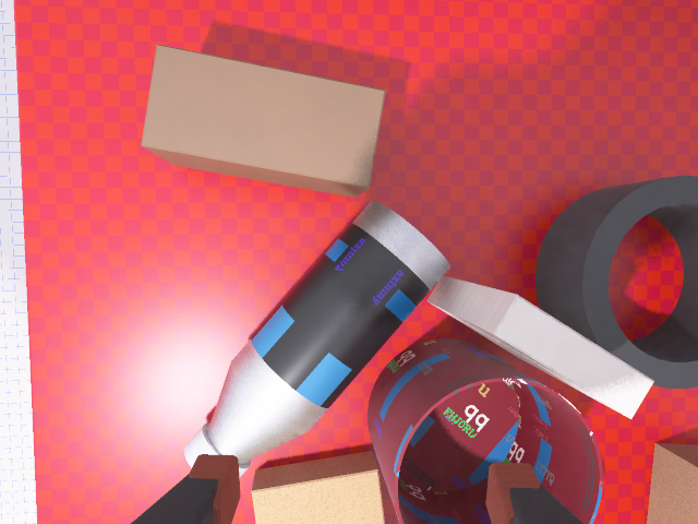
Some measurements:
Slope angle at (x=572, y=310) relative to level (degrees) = 90
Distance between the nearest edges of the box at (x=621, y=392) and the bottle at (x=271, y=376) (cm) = 0.7
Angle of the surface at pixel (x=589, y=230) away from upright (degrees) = 0
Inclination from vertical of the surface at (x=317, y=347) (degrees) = 86
